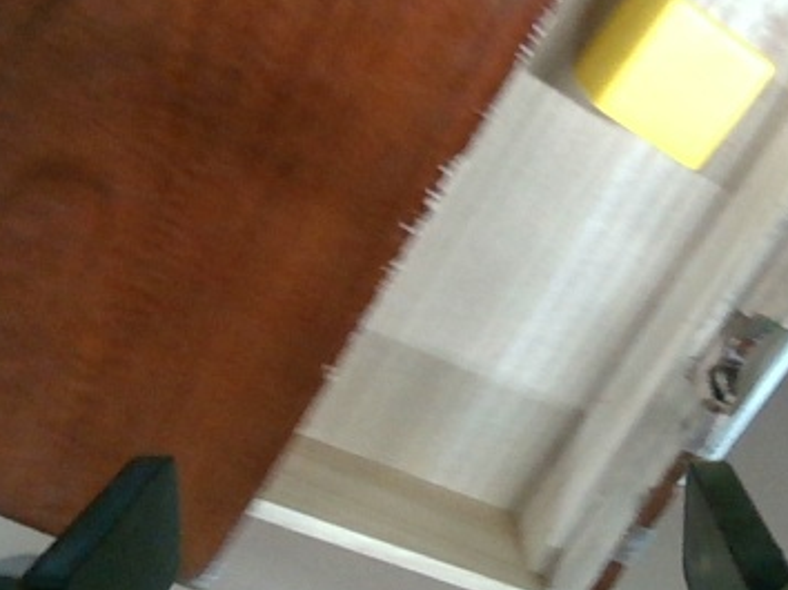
How far above or below the gripper's pointing line is the box at x=101, y=12 in the wrist camera image?
A. down: 103 mm
B. up: 103 mm
B
In this wrist-cam shot, is the block at x=668, y=70 on the left or the right side of the fingers?
A. right
B. left
A
What's the straight-line gap from fingertip to the drawer at x=524, y=281?
A. 669 mm
B. 134 mm
C. 230 mm
D. 392 mm
C
What left-right shift would put the TCP in line with the box at x=101, y=12?
A. right: 103 mm
B. left: 103 mm
B
Looking down the gripper's axis, how far ahead of the tips is the block at x=668, y=70?
A. 72 mm
B. 153 mm
C. 323 mm
B
How far does the camera sit from the box at x=101, y=12?
A. 167 mm
B. 254 mm
B
